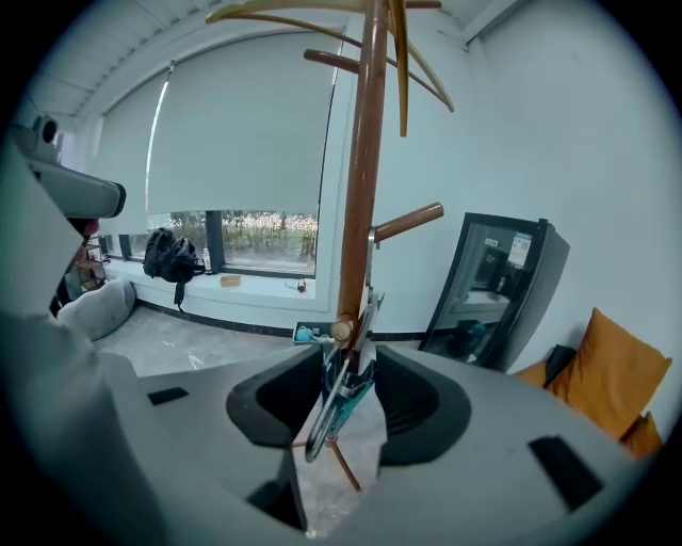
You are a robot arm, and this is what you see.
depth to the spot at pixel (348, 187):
168 mm
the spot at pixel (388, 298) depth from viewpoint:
1138 mm
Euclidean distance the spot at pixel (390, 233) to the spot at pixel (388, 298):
1031 mm
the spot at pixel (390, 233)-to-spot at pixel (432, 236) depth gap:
822 mm
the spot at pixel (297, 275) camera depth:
1305 mm
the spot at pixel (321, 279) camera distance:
1048 mm
